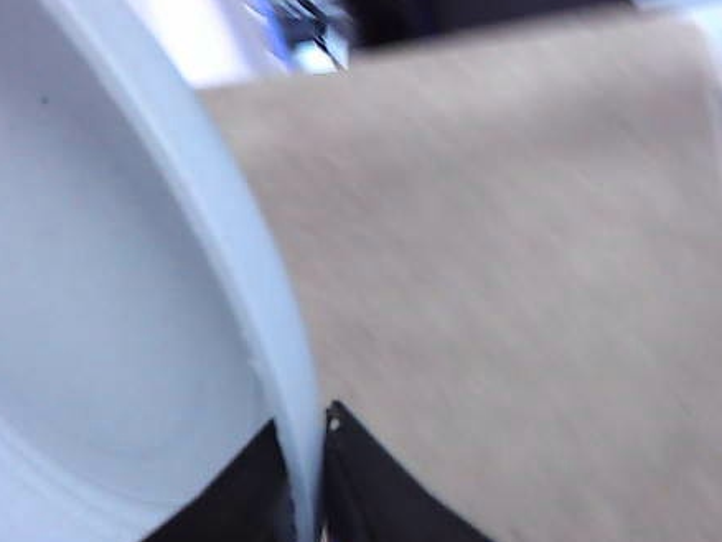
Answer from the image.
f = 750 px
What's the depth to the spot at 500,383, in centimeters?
48.1
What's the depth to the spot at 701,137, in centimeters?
58.1
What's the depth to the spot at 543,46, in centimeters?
71.8
